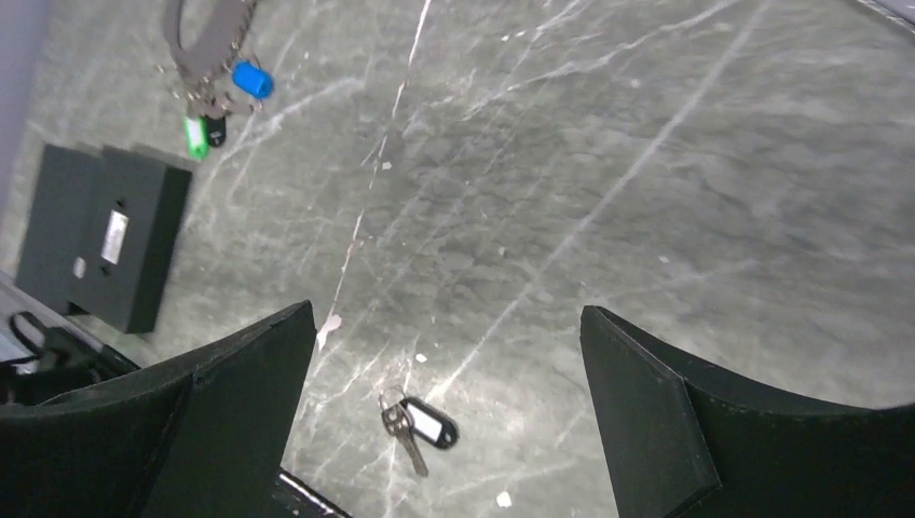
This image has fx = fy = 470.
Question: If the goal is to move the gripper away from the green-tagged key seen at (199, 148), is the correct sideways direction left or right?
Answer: right

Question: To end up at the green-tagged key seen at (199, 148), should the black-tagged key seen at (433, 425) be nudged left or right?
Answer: left

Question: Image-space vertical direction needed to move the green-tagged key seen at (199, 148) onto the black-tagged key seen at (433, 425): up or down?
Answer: down

